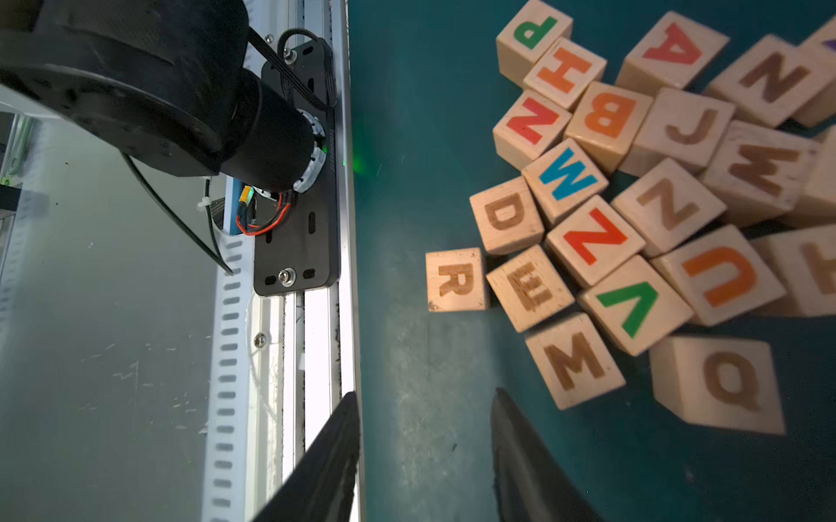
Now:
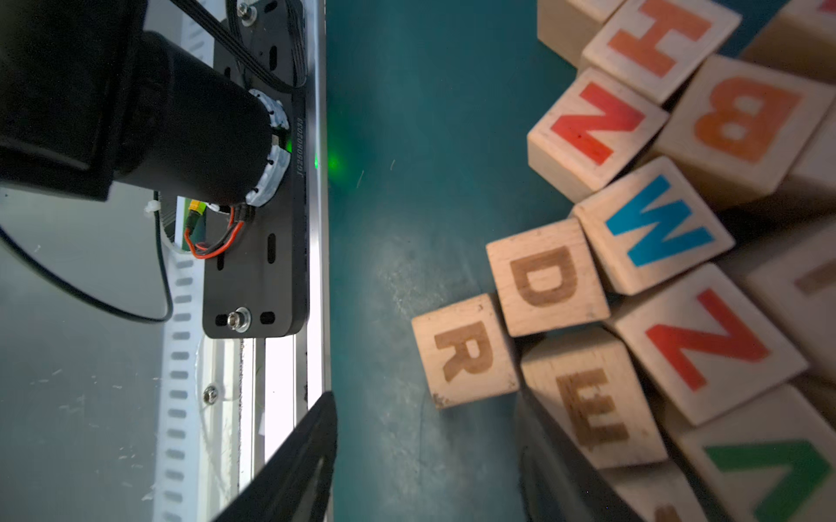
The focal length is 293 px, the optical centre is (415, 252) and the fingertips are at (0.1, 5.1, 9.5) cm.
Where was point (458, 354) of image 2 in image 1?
[451, 281]
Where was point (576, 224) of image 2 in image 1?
[522, 179]
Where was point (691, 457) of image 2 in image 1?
[589, 302]
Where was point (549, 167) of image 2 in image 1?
[507, 149]
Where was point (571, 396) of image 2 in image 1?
[517, 283]
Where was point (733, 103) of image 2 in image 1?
[604, 106]
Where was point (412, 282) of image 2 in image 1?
[418, 240]
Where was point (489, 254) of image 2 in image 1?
[471, 203]
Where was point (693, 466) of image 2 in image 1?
[592, 308]
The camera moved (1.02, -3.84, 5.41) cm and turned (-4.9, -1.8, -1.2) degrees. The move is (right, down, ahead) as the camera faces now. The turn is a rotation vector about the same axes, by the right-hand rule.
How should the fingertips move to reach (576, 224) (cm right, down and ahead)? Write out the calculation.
Match in image 1: (522, 179)
Lens distortion: small, but non-square pixels can throw off triangulation
Estimated depth ≈ 9.2 cm
Right of the camera = (x − centre x) × depth ÷ focal length = (576 − 415) × 9.2 ÷ 293 = 5.1 cm
Down from the camera = (y − centre y) × depth ÷ focal length = (224 − 252) × 9.2 ÷ 293 = -0.9 cm
Offset = (right, down, depth) − fingertips = (5.1, -0.9, 9.2) − (0.1, 5.1, 9.5) = (5.0, -6.0, -0.3) cm
Between the fingers? no
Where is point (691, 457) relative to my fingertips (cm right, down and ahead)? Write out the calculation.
Match in image 1: (589, 302)
Lens distortion: small
With the camera's turn undone = (589, 302) rotated by (4.9, 1.8, 1.2) degrees = (599, 281)
Parallax in y = 281 − 457 = -176 px
Pixels from centre = 281 − 252 = 29 px
Depth = (focal length × move down − pixels from centre × move ahead) ÷ parallax = (293 × (-3.84) − 29 × 5.41) ÷ (-176) = (-1125.12 − 156.89) ÷ (-176) = -1282.01 ÷ (-176) = 7.3 cm
Right of the camera ≈ 6.9 cm
Down from the camera ≈ 4.8 cm
Offset = (right, down, depth) − fingertips = (6.9, 4.8, 7.3) − (0.1, 5.1, 9.5) = (6.8, -0.3, -2.2) cm
Between the fingers? no
